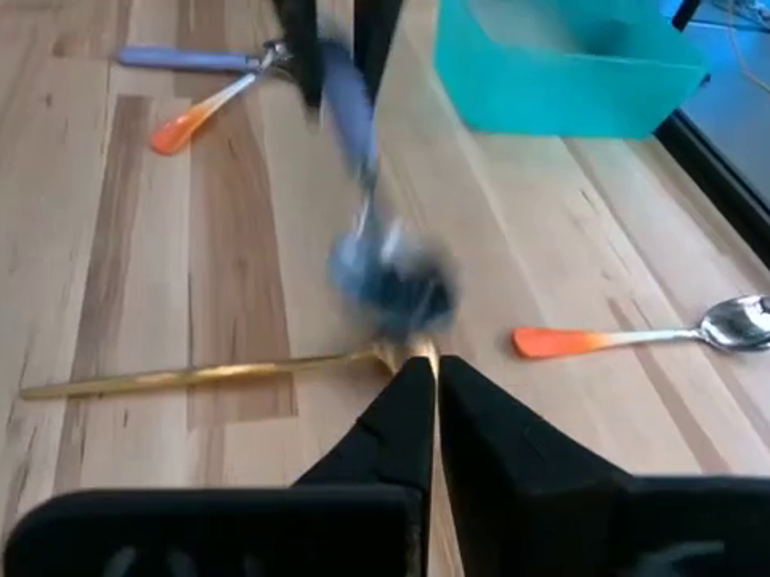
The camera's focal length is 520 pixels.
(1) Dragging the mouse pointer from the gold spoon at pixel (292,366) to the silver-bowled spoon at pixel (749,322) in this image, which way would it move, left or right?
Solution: right
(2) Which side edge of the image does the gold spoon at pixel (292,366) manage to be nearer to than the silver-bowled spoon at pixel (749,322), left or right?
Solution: left
